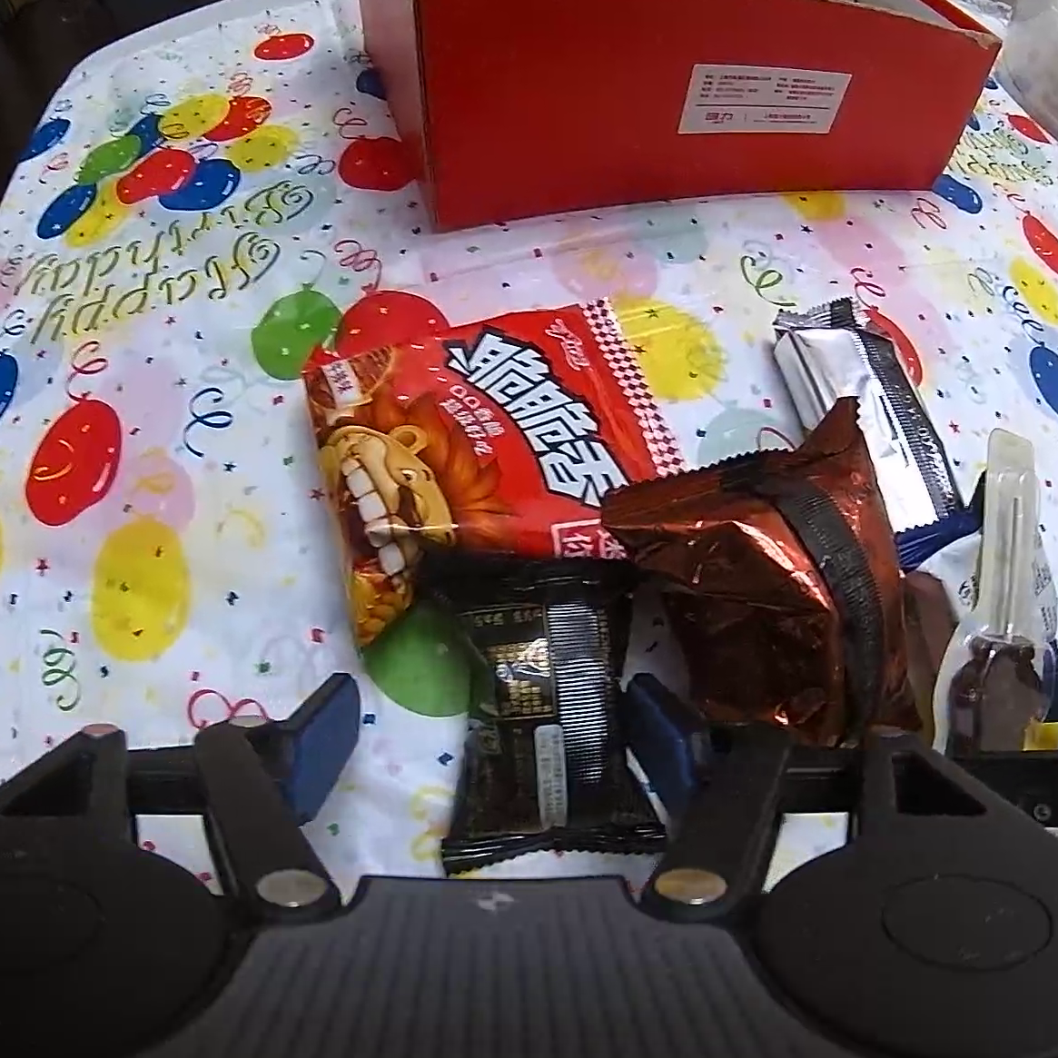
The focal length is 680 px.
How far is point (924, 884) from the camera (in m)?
0.052
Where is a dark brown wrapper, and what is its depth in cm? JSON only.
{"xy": [774, 557], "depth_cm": 13.4}
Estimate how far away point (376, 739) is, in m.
0.176
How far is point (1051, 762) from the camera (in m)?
0.109
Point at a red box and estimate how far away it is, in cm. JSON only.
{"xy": [547, 77], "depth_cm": 20.0}
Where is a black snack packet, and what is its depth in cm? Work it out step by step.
Pixel: (547, 778)
Opposite edges: (522, 561), (553, 849)
Size in the image = sqrt((553 - 522)^2 + (849 - 561)^2) = 290 px
Physical size: about 7.1 cm
Depth = focal length * physical size / size in the image = 680 * 7.1 / 290 = 16.6 cm
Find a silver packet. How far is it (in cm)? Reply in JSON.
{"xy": [829, 352], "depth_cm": 20.8}
